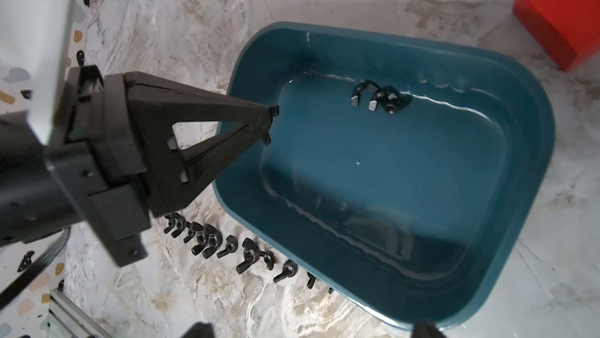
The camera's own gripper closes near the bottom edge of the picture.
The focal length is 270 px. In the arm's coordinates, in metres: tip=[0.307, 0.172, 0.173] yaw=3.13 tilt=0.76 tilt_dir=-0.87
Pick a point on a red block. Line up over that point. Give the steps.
Red block: at (571, 9)
Going straight down, the gripper lands at: (413, 261)
Gap right in the image ≈ 0.101 m
Gap up in the image ≈ 0.152 m
Image right, in the arm's axes = (cos(yaw), sin(yaw)) = (cos(3.13), sin(3.13)) = (-1.000, 0.012)
Image up, in the arm's axes = (-sin(yaw), cos(yaw)) = (-0.012, -1.000)
Move = gap right × image right + gap up × image up = 0.101 × (-1.000, 0.012) + 0.152 × (-0.012, -1.000) = (-0.103, -0.151) m
Target = tip + move = (0.307, 0.172) + (-0.103, -0.151) = (0.204, 0.021) m
Distance to move = √((-0.103)² + (-0.151)²) = 0.183 m
Lined up before moving (within 0.02 m)? 0.183 ≥ 0.02, so no
